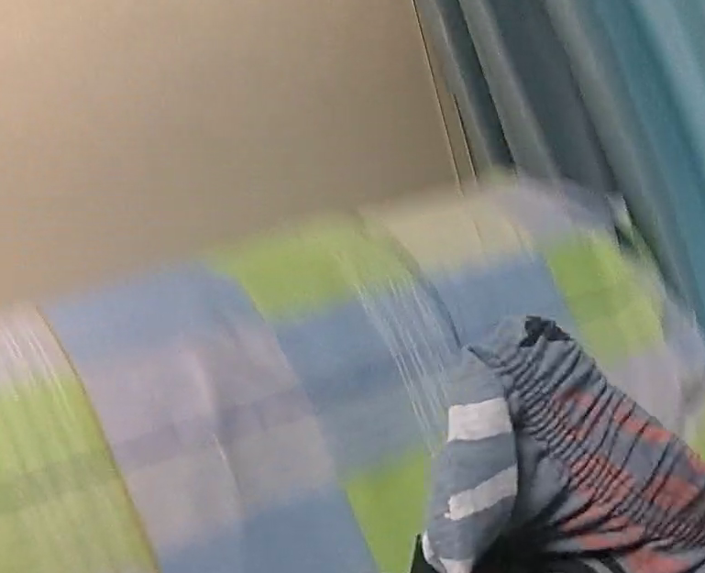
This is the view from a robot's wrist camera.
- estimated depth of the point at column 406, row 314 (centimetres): 62
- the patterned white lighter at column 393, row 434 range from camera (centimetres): No patterned white lighter visible.
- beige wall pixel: column 56, row 30
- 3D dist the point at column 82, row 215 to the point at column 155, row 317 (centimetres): 33
